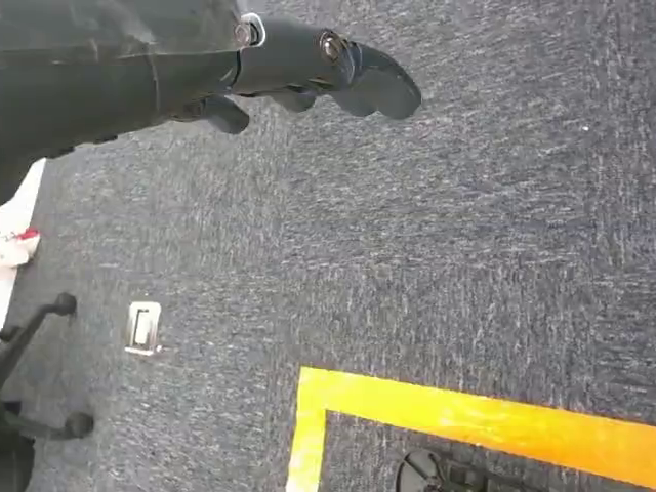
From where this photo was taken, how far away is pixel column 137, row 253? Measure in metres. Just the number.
0.975
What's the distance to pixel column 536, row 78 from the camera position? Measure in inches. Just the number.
24.3
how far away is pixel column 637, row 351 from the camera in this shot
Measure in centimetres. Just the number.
46.5
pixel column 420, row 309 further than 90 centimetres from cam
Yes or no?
no
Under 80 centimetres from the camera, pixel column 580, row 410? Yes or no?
yes
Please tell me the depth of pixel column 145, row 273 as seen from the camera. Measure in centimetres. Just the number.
94.2
